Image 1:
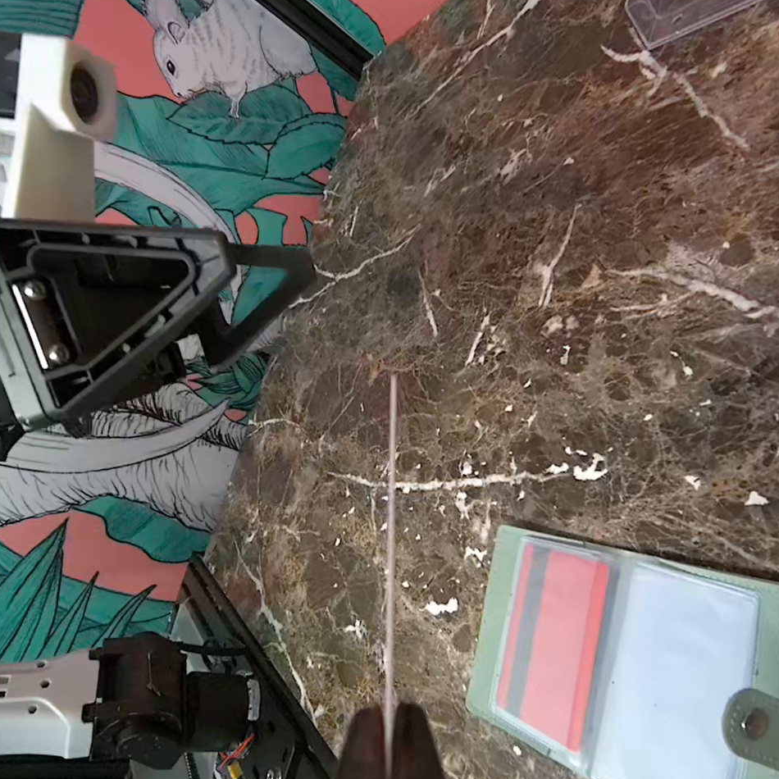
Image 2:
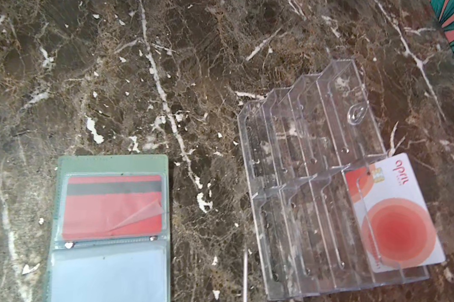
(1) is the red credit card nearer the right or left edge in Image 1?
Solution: Right.
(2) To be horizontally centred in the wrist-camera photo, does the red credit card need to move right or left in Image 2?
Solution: Right.
